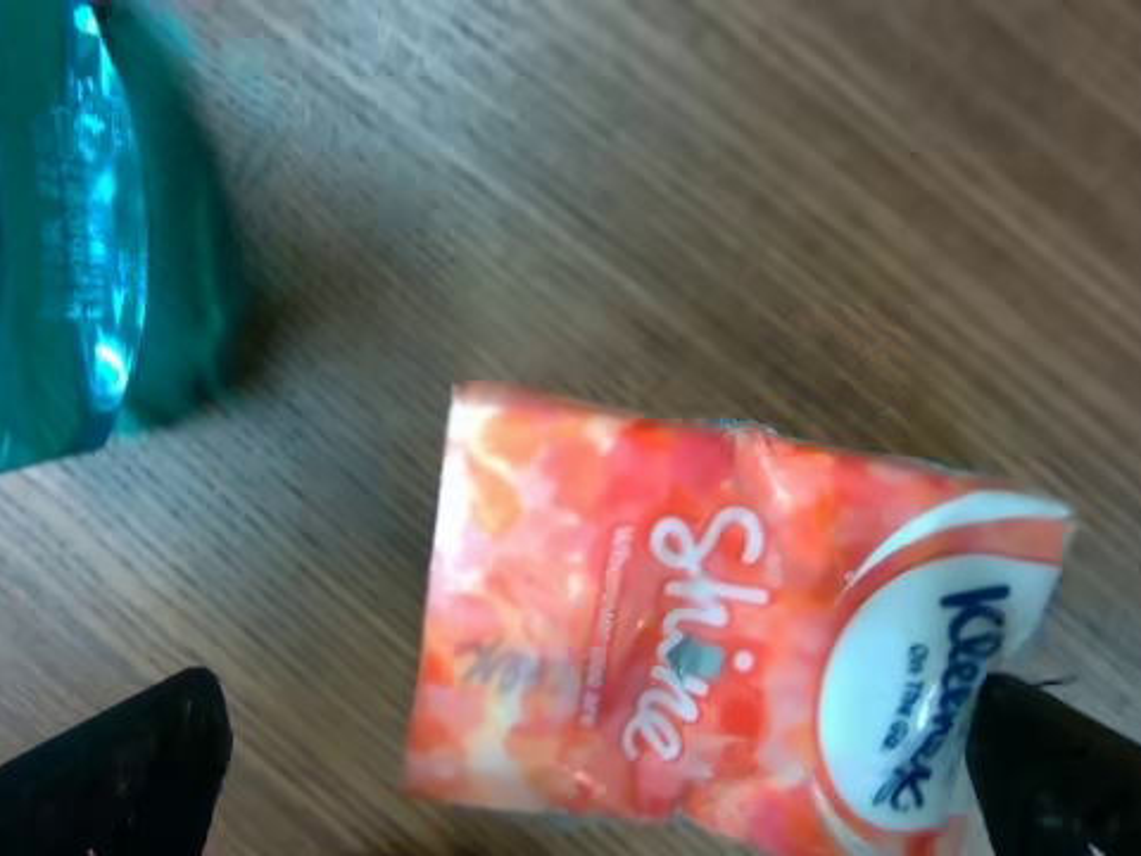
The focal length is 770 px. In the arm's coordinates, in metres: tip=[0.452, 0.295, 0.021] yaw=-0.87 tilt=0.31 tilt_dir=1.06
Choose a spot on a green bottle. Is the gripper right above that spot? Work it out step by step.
Green bottle: pixel (13, 203)
Going straight down, the gripper lands at: (597, 709)
Error right in the image ≈ -0.081 m
Error up in the image ≈ 0.063 m
Image right, in the arm's axes = (cos(yaw), sin(yaw)) = (cos(-0.87), sin(-0.87)) = (0.645, -0.764)
Image up, in the arm's axes = (-sin(yaw), cos(yaw)) = (0.764, 0.645)
Move = error right × image right + error up × image up = -0.081 × (0.645, -0.764) + 0.063 × (0.764, 0.645) = (-0.004, 0.103) m
Target = tip + move = (0.452, 0.295) + (-0.004, 0.103) = (0.448, 0.398) m
Length of the move = √((-0.004)² + 0.103²) = 0.103 m
Lined up (within 0.02 m)? 0.103 ≥ 0.02, so no
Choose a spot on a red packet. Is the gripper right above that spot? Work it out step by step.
Red packet: pixel (730, 598)
Going straight down, the gripper lands at: (597, 709)
Error right in the image ≈ 0.015 m
Error up in the image ≈ 0.016 m
Image right, in the arm's axes = (cos(yaw), sin(yaw)) = (cos(-0.87), sin(-0.87)) = (0.645, -0.764)
Image up, in the arm's axes = (-sin(yaw), cos(yaw)) = (0.764, 0.645)
Move = error right × image right + error up × image up = 0.015 × (0.645, -0.764) + 0.016 × (0.764, 0.645) = (0.022, -0.001) m
Target = tip + move = (0.452, 0.295) + (0.022, -0.001) = (0.474, 0.294) m
Length of the move = √(0.022² + (-0.001)²) = 0.022 m
Lined up (within 0.02 m)? 0.022 ≥ 0.02, so no
